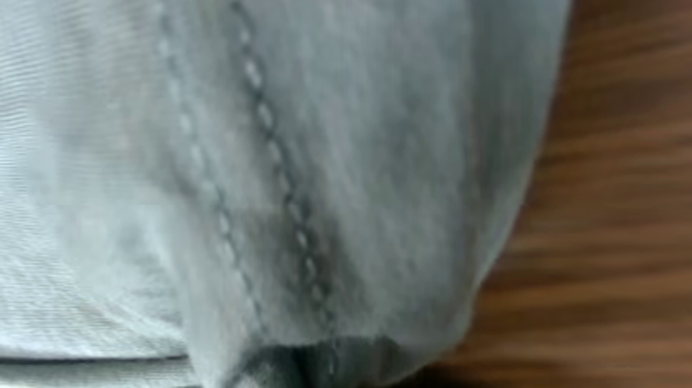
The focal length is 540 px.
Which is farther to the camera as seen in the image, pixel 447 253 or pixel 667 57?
pixel 447 253

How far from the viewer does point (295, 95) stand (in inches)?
2.65

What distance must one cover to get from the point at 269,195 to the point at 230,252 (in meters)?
0.01

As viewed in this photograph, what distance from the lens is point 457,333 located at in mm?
83

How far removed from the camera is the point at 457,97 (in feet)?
0.20

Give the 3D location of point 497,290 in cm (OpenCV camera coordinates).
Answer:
(2.1, 1.3, 7.6)

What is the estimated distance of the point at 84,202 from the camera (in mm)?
92

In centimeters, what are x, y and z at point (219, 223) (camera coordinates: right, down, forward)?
(-2.0, 0.5, 8.3)

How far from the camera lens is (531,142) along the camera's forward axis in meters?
0.06

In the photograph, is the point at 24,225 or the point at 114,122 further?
the point at 24,225

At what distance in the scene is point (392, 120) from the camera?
6.5 centimetres

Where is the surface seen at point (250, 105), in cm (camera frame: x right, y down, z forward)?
(-1.2, -1.2, 7.0)

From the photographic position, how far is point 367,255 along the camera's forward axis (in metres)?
0.08

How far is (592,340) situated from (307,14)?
0.191 feet

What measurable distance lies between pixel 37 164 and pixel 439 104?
0.07m

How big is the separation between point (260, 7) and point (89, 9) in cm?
2.5

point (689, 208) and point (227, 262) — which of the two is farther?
point (227, 262)

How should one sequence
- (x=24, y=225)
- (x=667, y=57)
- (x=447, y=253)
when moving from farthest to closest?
1. (x=24, y=225)
2. (x=447, y=253)
3. (x=667, y=57)

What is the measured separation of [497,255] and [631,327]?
0.02m

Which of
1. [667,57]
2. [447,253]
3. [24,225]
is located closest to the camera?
[667,57]

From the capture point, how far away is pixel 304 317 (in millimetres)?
86

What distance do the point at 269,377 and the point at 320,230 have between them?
2.7 centimetres

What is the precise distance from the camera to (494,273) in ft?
0.25
